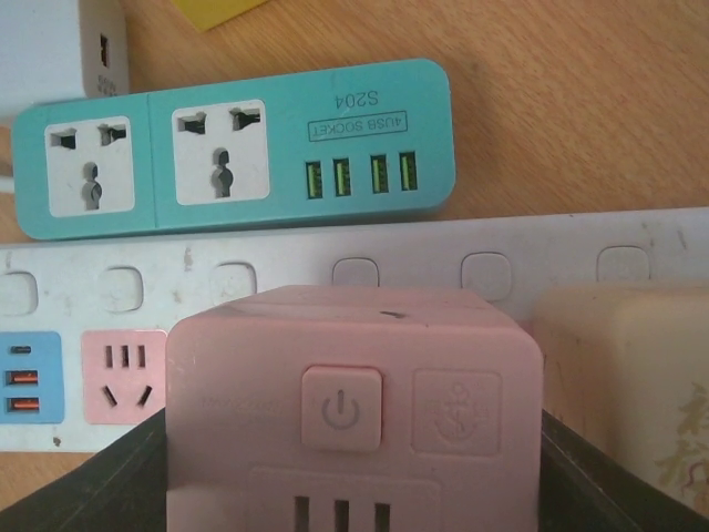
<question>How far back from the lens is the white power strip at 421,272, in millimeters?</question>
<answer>Looks like 141mm.</answer>
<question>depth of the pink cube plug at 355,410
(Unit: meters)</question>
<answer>Approximately 0.065m.</answer>
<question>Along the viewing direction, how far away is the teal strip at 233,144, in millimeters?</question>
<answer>I'd say 147mm.</answer>
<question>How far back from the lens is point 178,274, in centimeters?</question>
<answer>Its depth is about 15.0cm.</answer>
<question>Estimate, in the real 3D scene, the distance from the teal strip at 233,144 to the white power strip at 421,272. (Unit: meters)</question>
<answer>Roughly 0.076m in a straight line.</answer>
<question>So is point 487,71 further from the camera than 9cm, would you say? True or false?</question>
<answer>True.</answer>
